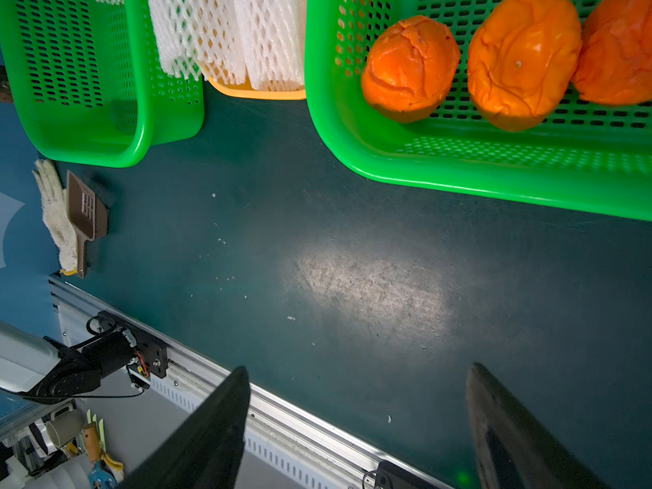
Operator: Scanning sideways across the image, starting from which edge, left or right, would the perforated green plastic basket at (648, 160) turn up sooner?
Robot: right
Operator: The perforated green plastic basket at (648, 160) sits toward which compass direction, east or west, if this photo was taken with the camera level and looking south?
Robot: west
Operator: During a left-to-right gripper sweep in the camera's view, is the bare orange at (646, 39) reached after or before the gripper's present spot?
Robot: after
